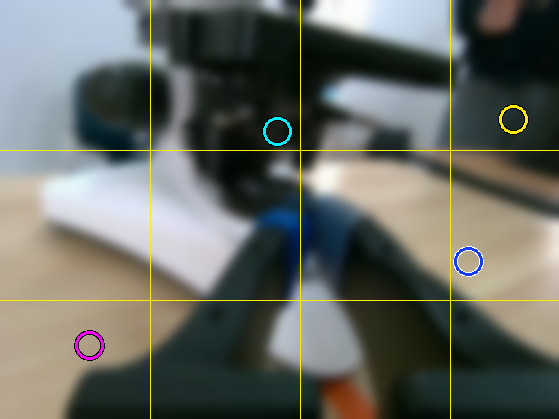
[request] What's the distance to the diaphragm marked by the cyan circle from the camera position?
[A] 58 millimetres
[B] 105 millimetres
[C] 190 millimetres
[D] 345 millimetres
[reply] C
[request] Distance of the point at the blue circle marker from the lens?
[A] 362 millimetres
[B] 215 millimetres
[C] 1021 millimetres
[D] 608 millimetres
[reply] A
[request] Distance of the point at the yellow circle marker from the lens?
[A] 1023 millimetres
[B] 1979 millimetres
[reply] A
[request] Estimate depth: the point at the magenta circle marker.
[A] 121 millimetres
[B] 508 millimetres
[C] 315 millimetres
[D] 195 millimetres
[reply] D
